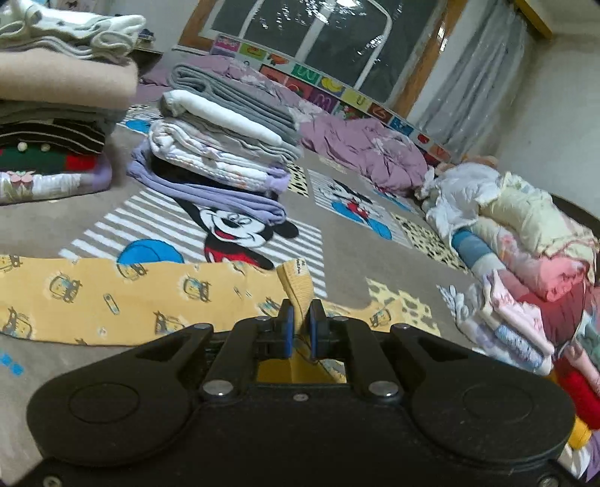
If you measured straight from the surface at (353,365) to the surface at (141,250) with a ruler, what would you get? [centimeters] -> roughly 26.9 cm
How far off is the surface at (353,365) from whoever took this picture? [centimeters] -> Somewhere near 7.1 cm.
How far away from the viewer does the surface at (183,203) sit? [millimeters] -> Its depth is about 387 mm.
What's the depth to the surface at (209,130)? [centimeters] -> I'd say 37.9 cm.
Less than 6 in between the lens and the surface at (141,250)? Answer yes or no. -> No.
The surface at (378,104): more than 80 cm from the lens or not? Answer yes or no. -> Yes.
